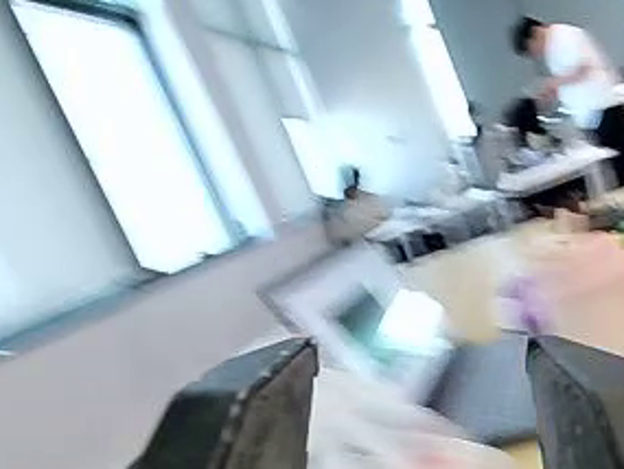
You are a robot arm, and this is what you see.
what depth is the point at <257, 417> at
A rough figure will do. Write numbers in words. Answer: Seventy-one millimetres.
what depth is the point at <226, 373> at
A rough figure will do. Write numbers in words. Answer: Eighty millimetres.
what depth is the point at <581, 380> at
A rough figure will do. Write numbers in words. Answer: Seventy-two millimetres.
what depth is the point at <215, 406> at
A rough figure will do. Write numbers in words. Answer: Seventy millimetres.
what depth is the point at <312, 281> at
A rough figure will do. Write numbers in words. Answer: Eight hundred thirty-two millimetres.
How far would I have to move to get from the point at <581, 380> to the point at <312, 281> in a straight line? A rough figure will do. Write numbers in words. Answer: Seven hundred sixty-two millimetres.
